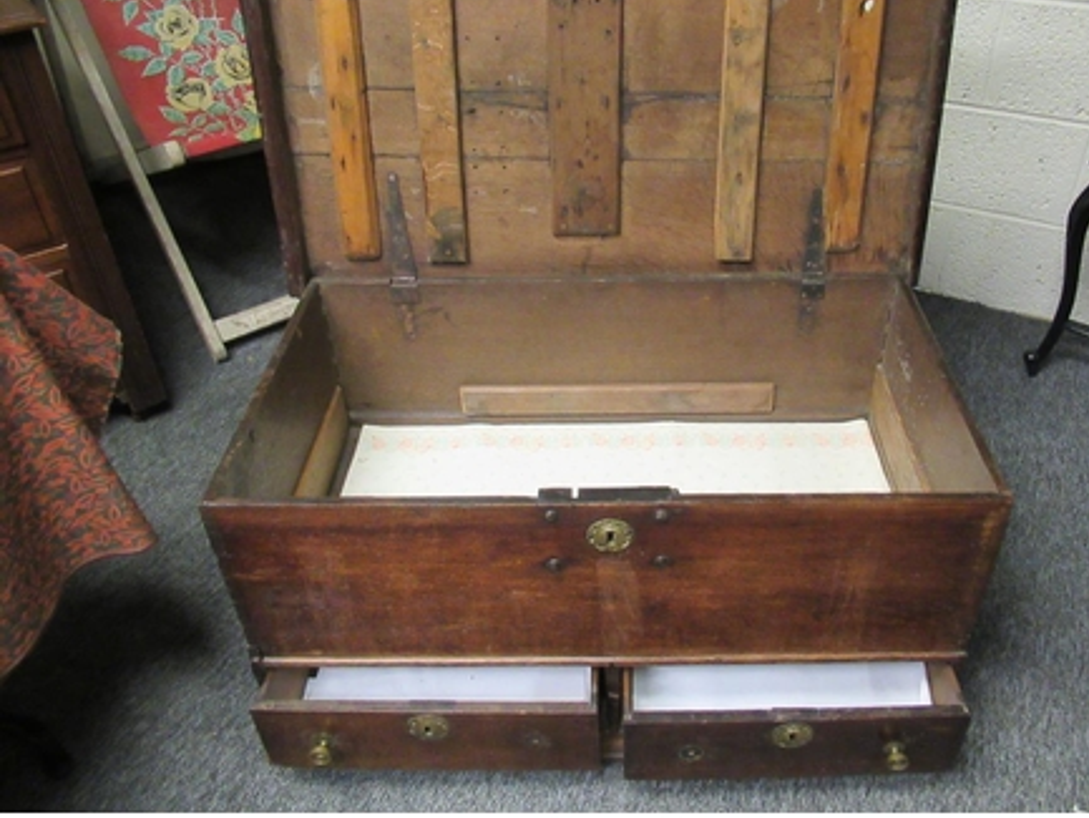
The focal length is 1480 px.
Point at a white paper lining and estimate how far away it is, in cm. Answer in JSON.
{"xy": [614, 456], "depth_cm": 225.9}
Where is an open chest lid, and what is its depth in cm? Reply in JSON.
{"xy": [602, 86], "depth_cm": 204.5}
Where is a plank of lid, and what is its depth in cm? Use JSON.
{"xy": [743, 94], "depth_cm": 204.6}
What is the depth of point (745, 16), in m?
1.992
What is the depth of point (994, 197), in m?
2.863
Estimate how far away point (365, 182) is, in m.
2.081
